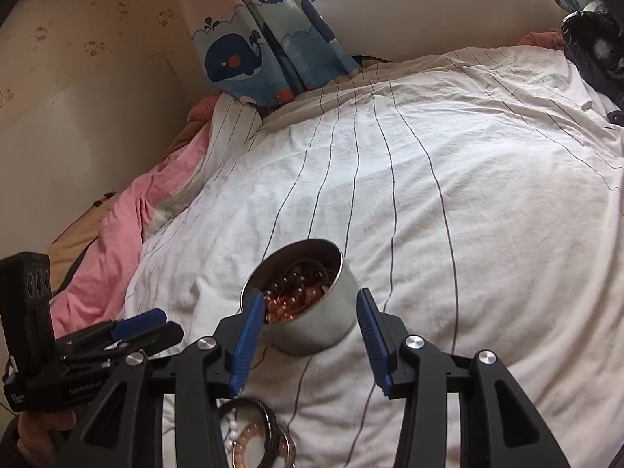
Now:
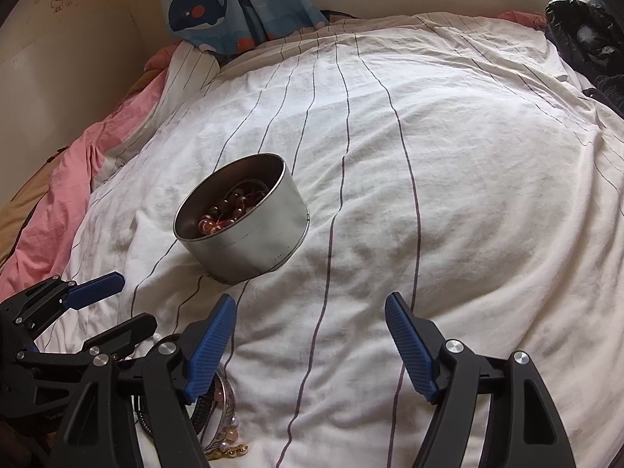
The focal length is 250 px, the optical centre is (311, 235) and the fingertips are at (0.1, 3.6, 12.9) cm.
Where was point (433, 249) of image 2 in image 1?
[468, 332]
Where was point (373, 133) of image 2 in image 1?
[418, 210]
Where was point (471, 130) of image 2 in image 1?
[507, 200]
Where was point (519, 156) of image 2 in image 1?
[551, 223]
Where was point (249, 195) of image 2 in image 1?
[306, 274]
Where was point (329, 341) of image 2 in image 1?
[378, 408]
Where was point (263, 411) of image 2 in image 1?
[321, 460]
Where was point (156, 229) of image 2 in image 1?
[218, 298]
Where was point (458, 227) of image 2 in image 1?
[491, 310]
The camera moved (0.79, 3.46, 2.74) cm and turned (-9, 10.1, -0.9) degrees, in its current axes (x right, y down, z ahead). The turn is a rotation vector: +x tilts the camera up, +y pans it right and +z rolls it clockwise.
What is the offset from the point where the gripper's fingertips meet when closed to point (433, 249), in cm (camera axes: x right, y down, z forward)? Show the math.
Match in image 1: (468, 332)
Lens distortion: too large to triangulate
Depth: about 13.0 cm
Right of the camera: about 6.9 cm
Down from the camera: about 0.8 cm
From the fingertips = (right, down, depth) - fingertips = (6.9, 0.8, 13.0) - (0.1, 3.6, 12.9) = (6.8, -2.8, 0.1) cm
Would closing now pinch that exact spot? no
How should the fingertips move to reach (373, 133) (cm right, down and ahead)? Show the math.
Match in image 1: (418, 210)
Lens distortion: too large to triangulate
Depth: about 22.1 cm
Right of the camera: about 6.0 cm
Down from the camera: about -9.7 cm
From the fingertips = (right, down, depth) - fingertips = (6.0, -9.7, 22.1) - (0.1, 3.6, 12.9) = (5.9, -13.3, 9.2) cm
Would closing now pinch that exact spot? no
